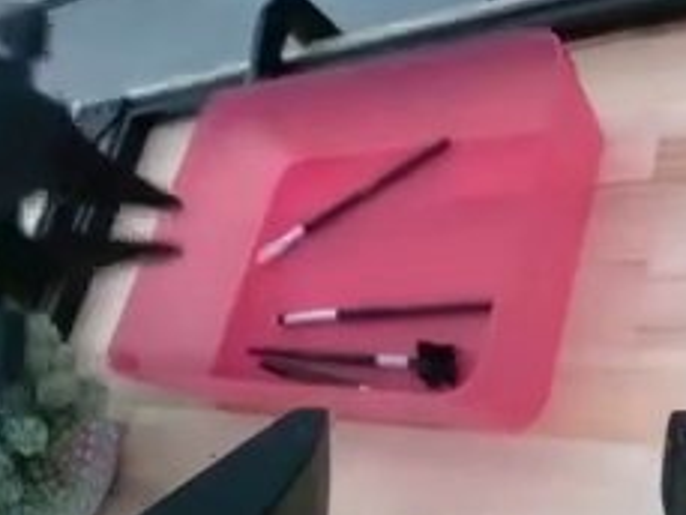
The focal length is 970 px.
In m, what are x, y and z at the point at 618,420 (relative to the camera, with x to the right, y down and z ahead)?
(0.121, 0.071, 0.417)

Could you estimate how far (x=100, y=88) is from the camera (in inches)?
117.25

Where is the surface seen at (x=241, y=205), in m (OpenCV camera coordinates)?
(-0.063, -0.033, 0.629)

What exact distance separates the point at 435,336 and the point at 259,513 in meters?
0.429

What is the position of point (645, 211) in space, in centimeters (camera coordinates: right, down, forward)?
(14.5, -2.2, 45.8)

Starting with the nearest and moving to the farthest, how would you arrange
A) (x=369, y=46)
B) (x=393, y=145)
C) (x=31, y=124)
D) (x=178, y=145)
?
1. (x=31, y=124)
2. (x=393, y=145)
3. (x=369, y=46)
4. (x=178, y=145)

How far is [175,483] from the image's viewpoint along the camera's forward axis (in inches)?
22.81

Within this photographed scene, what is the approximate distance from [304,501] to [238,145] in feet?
1.809

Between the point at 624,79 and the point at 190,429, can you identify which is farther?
the point at 190,429

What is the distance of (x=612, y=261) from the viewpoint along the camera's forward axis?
1.495 feet

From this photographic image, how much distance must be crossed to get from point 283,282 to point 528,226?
0.213 metres

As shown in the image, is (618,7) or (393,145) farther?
(393,145)

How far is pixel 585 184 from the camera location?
1.554 ft

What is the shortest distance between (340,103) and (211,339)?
0.163 metres

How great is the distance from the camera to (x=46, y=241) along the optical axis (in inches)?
17.64

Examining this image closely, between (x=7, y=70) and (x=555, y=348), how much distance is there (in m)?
0.267

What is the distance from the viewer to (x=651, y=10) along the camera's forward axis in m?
0.501

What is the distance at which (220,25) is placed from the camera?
2.685m

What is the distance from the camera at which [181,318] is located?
592 millimetres

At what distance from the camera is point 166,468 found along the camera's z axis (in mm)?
591

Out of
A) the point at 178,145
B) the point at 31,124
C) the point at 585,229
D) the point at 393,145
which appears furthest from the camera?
the point at 178,145

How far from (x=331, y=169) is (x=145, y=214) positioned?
5.04 inches
